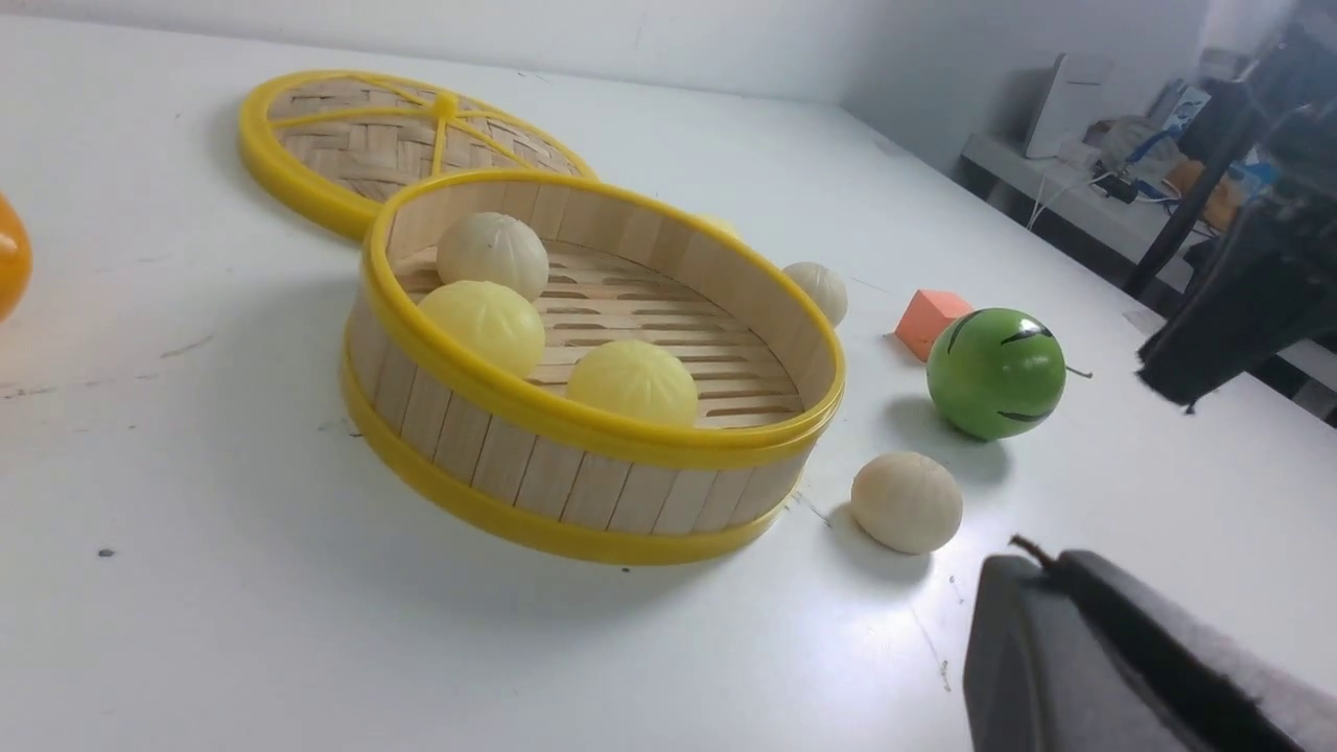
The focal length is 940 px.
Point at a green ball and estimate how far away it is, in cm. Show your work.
Pixel: (995, 373)
Edge pixels: (929, 393), (1063, 352)
Apparent size = sqrt((1063 - 929)^2 + (393 - 352)^2) = 140 px
Real size ≈ 7.5 cm
Depth = focal length * real size / apparent size = 940 * 7.5 / 140 = 50.4 cm
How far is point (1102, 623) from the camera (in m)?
0.098
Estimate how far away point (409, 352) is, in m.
0.346
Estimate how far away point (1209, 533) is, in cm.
56.7
